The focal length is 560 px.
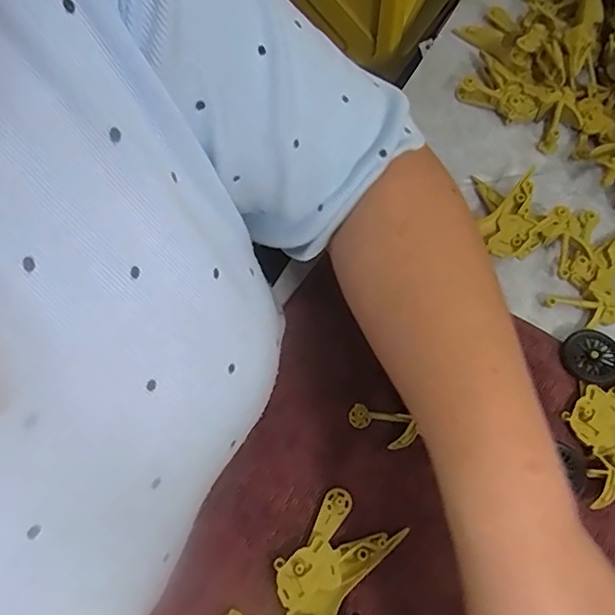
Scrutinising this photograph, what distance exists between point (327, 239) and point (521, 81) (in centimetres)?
27.4

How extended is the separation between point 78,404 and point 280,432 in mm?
155

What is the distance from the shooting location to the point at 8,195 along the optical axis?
18.5cm

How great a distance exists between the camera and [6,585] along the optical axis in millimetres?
208

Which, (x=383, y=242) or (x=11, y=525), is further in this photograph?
(x=383, y=242)

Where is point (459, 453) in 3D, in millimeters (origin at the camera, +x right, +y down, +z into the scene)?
(61, 59, 222)

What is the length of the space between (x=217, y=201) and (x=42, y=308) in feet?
0.33

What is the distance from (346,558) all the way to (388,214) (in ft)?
0.63

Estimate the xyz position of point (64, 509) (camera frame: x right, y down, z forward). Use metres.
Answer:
(-0.093, 0.077, 0.218)

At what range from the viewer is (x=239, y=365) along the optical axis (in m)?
0.27

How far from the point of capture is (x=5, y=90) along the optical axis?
179 millimetres

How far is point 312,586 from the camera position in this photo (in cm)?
30.7

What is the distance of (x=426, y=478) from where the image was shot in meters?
0.34

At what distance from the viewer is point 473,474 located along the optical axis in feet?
0.71

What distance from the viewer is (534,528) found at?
202 millimetres

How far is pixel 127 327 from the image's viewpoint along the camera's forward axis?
0.732 ft

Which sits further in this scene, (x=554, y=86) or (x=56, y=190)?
(x=554, y=86)

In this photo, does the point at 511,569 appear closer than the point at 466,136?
Yes

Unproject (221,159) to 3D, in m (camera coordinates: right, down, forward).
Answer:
(-0.040, -0.068, 0.260)

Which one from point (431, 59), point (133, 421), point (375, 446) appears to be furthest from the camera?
point (431, 59)

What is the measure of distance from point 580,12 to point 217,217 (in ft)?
1.43

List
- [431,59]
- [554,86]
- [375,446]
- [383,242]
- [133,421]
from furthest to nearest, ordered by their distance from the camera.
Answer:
[431,59]
[554,86]
[375,446]
[383,242]
[133,421]

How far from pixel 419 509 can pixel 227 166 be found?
0.22 metres
